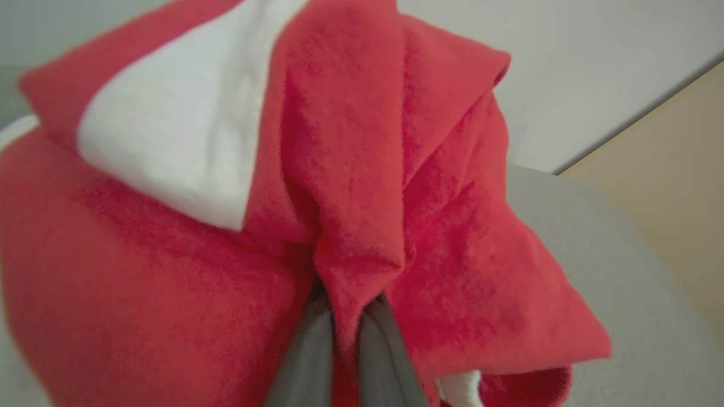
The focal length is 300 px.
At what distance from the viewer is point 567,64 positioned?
54.9cm

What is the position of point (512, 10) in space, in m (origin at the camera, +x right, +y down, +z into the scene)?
(0.208, -0.266, 0.443)

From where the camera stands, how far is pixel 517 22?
46.1 cm

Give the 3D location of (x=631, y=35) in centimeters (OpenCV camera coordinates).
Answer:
(45.6, -28.5, 52.8)

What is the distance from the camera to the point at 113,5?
0.31m

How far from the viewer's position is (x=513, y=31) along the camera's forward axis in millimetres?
471

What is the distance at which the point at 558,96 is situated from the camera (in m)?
0.60

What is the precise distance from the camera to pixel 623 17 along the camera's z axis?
0.50 metres

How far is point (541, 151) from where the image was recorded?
2.395ft

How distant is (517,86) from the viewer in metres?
0.56

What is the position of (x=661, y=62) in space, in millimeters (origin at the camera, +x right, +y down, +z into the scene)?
(574, -272, 591)

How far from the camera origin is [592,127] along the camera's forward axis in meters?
0.70
